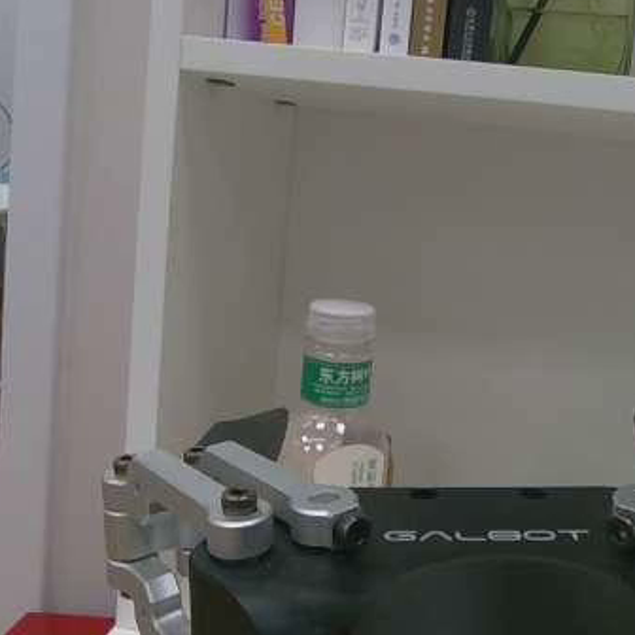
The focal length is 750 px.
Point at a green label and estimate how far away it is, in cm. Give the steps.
Position in the image: (335, 384)
Edge pixels: (304, 380), (369, 386)
Apparent size = √((369 - 304)² + (386 - 380)²) = 65 px
Actual size ≈ 3.8 cm
Distance from the camera = focal length · actual size / apparent size = 750 · 3.8 / 65 = 43.8 cm
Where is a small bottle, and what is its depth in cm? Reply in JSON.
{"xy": [586, 25], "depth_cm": 48.3}
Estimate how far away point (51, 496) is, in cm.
69.7
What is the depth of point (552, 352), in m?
0.632
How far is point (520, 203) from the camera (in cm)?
62.1
